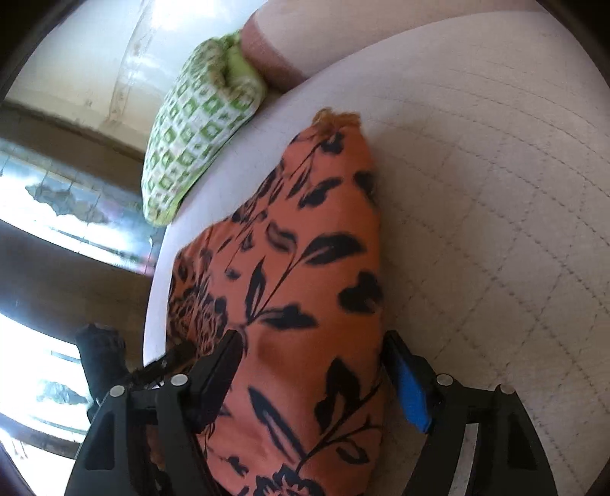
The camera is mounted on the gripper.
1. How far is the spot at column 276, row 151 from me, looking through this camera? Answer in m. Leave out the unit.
0.258
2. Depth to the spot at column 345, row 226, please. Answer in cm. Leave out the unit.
10.6
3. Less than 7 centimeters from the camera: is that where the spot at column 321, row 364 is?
No.
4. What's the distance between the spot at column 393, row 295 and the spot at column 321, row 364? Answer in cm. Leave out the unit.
5.4
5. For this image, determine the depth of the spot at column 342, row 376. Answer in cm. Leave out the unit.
8.6
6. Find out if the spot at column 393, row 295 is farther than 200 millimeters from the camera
No.
